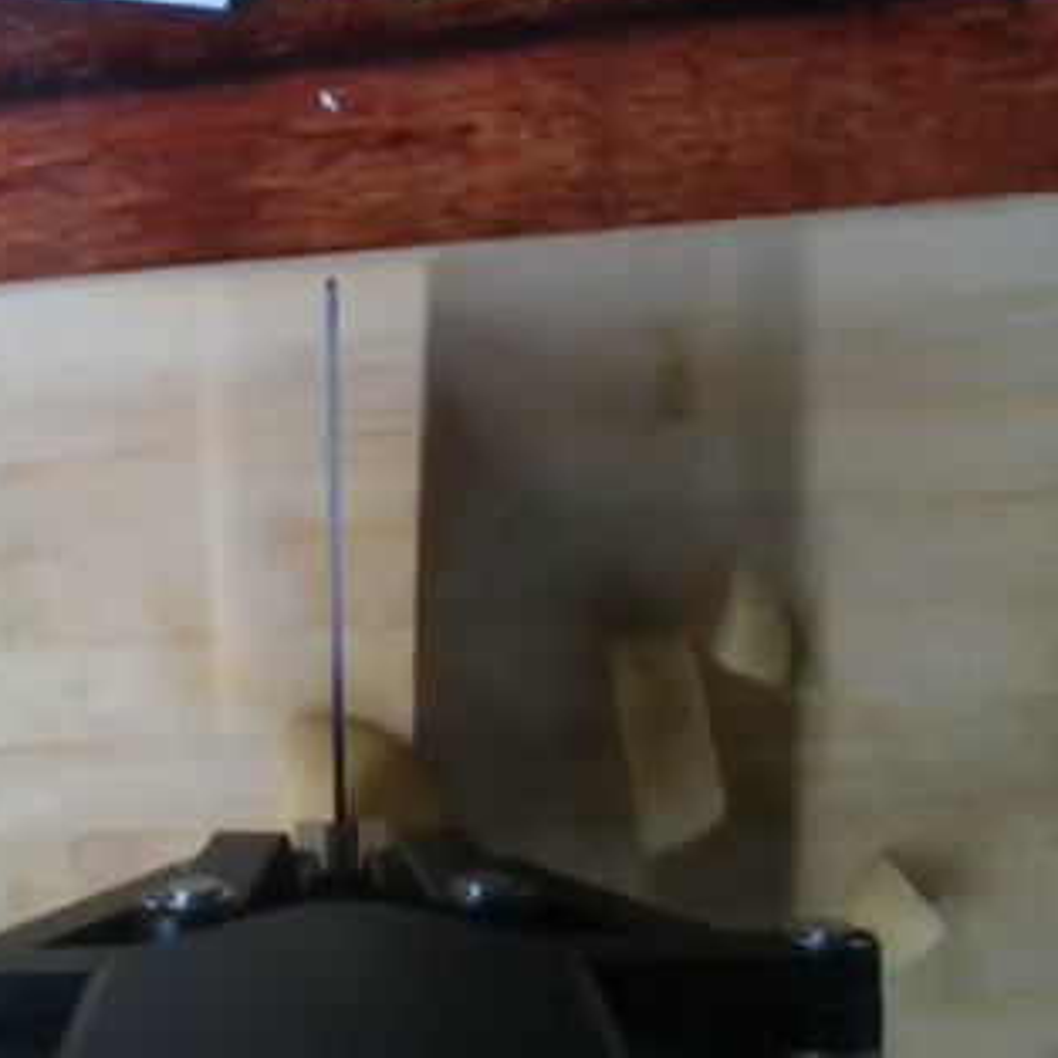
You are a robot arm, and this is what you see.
Q: I'm about to grab the small potato at <677, 789>. How wide is it?
A: 0.017 meters, roughly.
Q: wondering how long the small potato at <677, 789> is
A: Approximately 0.040 meters.
